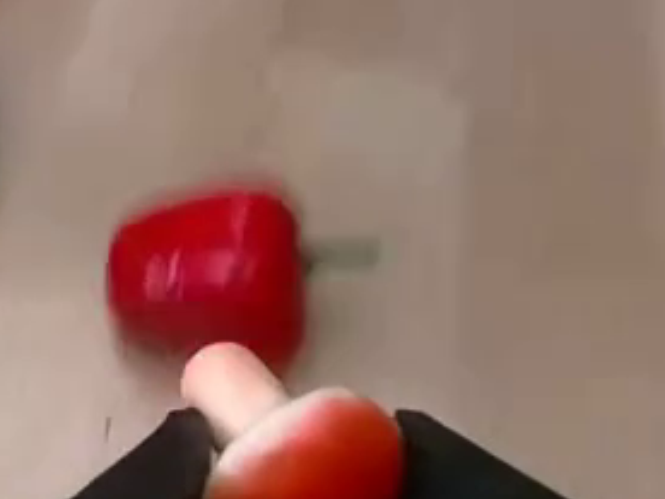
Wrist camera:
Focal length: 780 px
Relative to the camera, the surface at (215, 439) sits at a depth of 9.8cm.
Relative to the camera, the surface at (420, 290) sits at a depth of 16.3cm.
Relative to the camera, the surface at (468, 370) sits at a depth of 15.3cm.
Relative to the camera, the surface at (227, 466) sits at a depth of 8.7cm.
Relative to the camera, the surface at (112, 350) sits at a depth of 14.0cm.
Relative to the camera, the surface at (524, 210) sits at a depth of 18.2cm.
